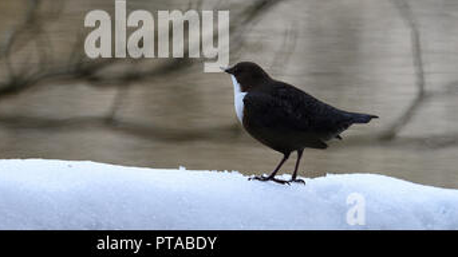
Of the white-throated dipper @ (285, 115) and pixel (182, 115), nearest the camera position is the white-throated dipper @ (285, 115).
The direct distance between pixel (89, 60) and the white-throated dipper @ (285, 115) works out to 1 foot.
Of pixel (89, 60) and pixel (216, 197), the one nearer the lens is pixel (216, 197).
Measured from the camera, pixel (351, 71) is 4 feet away.
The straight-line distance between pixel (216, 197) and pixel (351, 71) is 1 foot.
